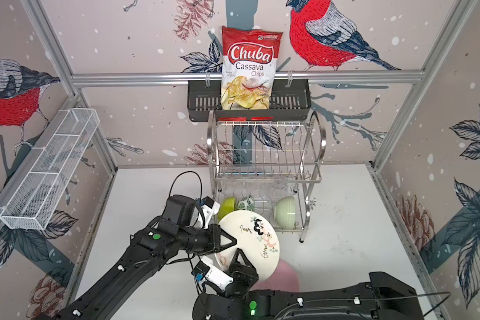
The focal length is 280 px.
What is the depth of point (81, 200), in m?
1.044
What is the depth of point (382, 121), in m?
1.106
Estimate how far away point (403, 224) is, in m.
1.088
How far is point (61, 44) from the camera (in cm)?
87.3
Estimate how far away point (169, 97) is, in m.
1.028
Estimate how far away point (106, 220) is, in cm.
108.6
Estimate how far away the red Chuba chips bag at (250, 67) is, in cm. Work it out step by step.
Opposite edges: (222, 67), (277, 67)
Actual size ≈ 17.1 cm
Apparent size = 277 − 222 = 55 px
Distance from the camera = focal length × actual size ÷ apparent size = 280 × 17.1 ÷ 55 = 87.1 cm
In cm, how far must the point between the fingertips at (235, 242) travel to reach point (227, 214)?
7.8
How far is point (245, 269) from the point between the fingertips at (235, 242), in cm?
10.8
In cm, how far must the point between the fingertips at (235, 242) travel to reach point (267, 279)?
12.9
